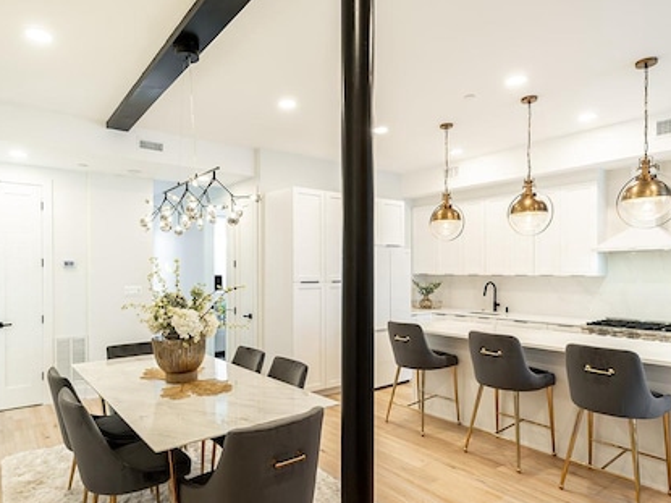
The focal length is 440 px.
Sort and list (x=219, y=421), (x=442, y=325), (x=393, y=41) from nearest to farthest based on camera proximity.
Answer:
(x=219, y=421), (x=393, y=41), (x=442, y=325)

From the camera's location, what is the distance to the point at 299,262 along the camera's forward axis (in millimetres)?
4933

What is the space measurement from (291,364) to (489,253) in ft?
13.2

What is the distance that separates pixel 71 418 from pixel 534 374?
310 centimetres

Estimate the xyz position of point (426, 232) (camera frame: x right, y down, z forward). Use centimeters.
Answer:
(139, -28, 699)

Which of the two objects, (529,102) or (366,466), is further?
(529,102)

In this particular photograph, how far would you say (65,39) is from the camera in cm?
276

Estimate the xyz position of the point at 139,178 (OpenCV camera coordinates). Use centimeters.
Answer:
(-241, -88, 522)

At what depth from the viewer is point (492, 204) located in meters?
6.18

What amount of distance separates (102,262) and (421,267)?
15.0ft

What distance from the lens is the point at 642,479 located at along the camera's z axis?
3074 mm

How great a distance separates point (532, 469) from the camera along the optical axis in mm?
3268

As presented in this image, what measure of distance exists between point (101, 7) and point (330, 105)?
2054 millimetres

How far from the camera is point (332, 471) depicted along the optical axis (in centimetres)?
319

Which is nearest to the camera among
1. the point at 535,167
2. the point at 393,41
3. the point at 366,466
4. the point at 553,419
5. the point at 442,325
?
the point at 366,466

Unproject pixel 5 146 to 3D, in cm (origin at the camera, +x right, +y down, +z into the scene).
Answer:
(-307, -97, 387)

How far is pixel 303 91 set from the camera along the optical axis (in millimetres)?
3741

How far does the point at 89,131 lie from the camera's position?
4.15 m

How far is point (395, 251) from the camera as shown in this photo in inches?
226

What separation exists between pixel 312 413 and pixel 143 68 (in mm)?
2786

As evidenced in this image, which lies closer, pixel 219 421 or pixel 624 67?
pixel 219 421

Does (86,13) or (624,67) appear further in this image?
(624,67)

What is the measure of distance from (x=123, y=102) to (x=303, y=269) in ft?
7.97
